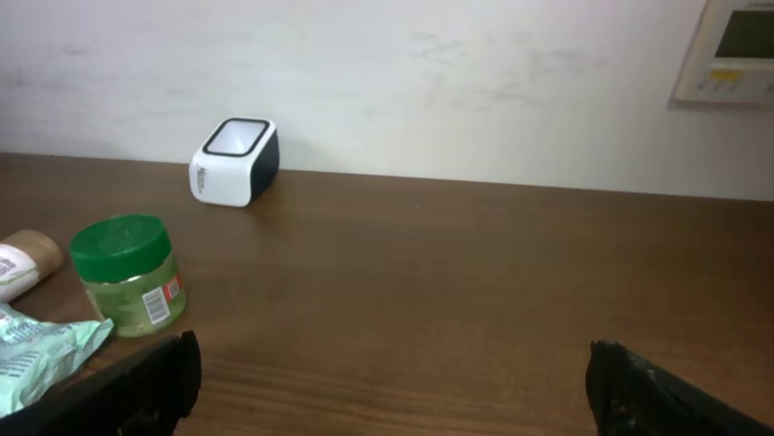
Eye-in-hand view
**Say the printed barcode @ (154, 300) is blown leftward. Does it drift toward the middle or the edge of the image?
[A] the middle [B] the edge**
[B]

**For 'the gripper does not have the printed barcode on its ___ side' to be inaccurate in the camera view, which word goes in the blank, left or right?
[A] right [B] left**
[B]

